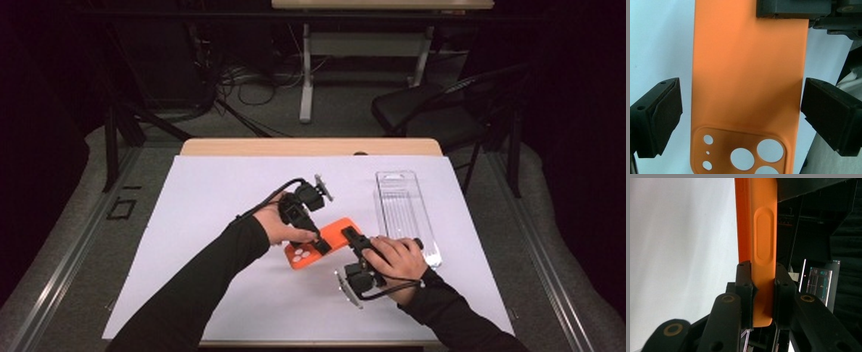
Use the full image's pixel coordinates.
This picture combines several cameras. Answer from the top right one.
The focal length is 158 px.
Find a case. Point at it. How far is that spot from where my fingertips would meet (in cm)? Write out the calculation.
Where the fingertips would meet: pixel (746, 89), depth ~ 11.2 cm
Case: pixel (749, 80), depth ~ 10.1 cm
Ahead = object depth - fingertip depth = 10.1 - 11.2 = -1.1 cm
Right of the fingertips ~ 0.1 cm
Down from the fingertips ~ -0.6 cm
Total distance = sqrt(ahead**2 + right**2 + down**2) = sqrt((-1.1)**2 + 0.1**2 + (-0.6)**2) = 1.3 cm
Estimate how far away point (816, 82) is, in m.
0.083
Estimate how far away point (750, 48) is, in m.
0.099
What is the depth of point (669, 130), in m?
0.085
